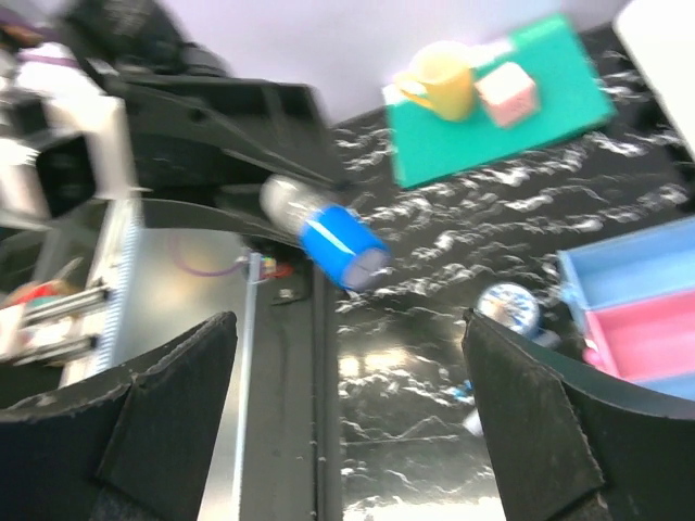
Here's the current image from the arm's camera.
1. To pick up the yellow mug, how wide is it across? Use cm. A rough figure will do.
approx. 11 centimeters
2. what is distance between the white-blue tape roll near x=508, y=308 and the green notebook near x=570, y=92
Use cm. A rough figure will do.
approx. 37 centimeters
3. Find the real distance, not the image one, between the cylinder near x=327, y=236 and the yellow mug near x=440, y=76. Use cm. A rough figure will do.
approx. 57 centimeters
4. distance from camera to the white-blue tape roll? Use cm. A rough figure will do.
approx. 48 centimeters
